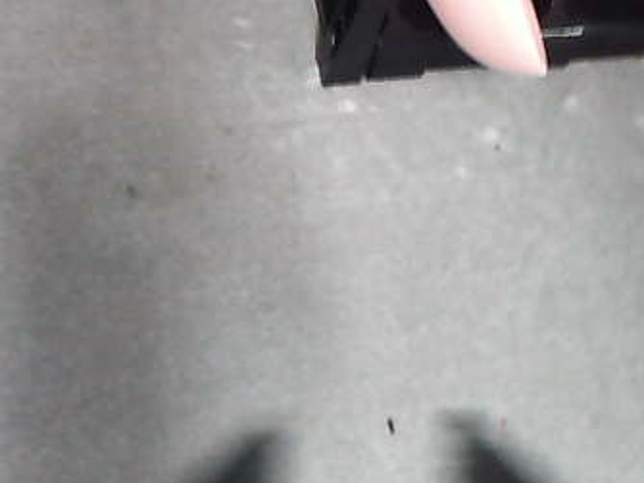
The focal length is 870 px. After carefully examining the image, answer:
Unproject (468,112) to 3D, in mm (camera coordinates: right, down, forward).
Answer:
(61, -54, 358)

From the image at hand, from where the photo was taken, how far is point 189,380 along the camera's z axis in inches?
11.85

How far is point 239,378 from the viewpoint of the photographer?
305 mm

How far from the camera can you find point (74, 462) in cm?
28.6

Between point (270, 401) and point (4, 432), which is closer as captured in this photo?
point (4, 432)

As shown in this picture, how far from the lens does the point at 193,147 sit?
0.327 m

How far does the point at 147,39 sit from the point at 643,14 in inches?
8.11

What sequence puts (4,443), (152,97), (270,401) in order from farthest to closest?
(152,97), (270,401), (4,443)

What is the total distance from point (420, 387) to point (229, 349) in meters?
0.070

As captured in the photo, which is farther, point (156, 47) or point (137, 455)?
point (156, 47)

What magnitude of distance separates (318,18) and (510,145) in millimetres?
95

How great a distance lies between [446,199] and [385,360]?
7.1cm

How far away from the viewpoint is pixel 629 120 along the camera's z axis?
0.375 meters

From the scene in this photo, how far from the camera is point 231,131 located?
33.2 cm

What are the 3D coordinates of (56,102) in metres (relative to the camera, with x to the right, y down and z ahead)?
(-0.095, -0.050, 0.321)

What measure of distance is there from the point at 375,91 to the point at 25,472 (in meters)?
0.189

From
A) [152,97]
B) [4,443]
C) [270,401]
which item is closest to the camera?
[4,443]

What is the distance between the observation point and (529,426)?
1.055 ft

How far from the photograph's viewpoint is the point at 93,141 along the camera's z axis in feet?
1.047

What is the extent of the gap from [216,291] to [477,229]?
10.6cm

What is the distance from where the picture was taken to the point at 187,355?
303mm

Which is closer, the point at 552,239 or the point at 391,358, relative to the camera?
the point at 391,358

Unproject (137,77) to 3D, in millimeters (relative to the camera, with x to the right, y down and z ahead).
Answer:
(-69, -61, 331)
